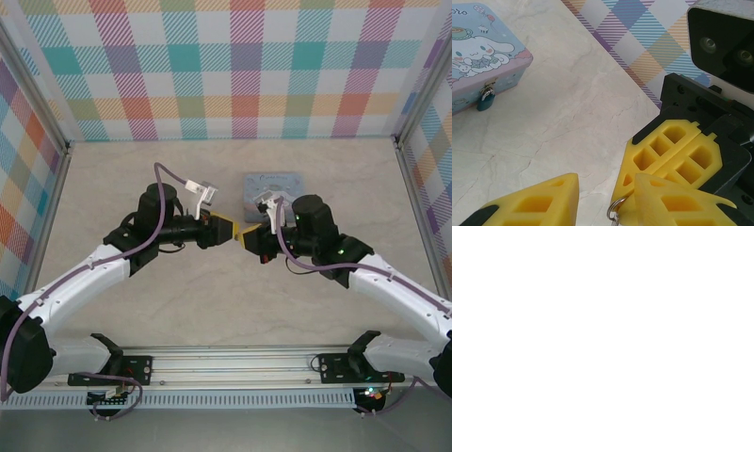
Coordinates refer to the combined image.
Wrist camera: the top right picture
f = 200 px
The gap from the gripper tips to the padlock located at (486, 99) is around 0.282 m.
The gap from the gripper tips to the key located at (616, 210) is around 0.021 m.
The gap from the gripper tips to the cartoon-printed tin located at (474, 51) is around 0.284 m.
